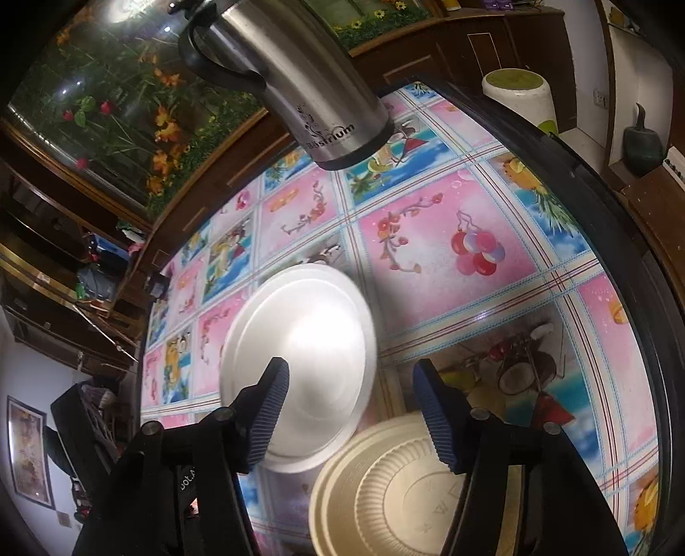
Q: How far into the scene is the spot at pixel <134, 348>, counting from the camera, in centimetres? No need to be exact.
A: 175
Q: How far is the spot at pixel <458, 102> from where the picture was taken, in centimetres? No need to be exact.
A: 26
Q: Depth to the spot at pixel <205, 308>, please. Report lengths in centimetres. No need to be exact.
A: 37
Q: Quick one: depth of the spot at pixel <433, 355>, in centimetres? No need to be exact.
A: 17
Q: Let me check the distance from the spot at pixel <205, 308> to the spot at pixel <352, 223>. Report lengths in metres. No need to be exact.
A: 0.27
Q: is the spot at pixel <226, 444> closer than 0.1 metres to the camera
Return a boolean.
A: true
